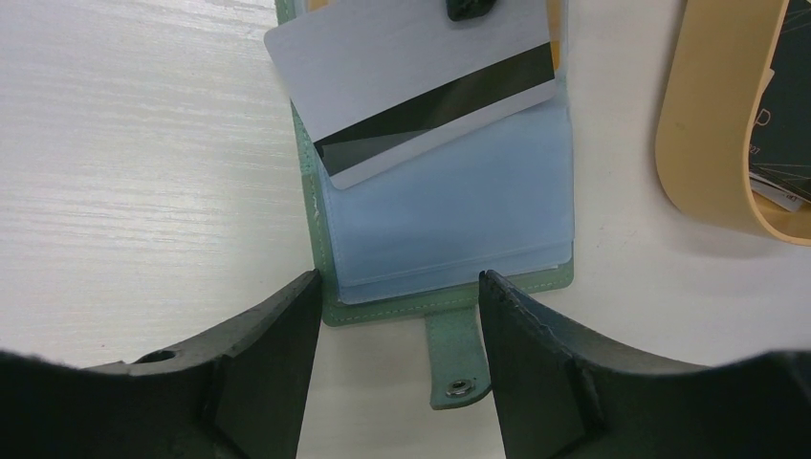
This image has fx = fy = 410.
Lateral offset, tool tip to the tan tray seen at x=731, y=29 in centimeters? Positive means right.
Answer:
+11.5
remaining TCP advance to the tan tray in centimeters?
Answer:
6.2
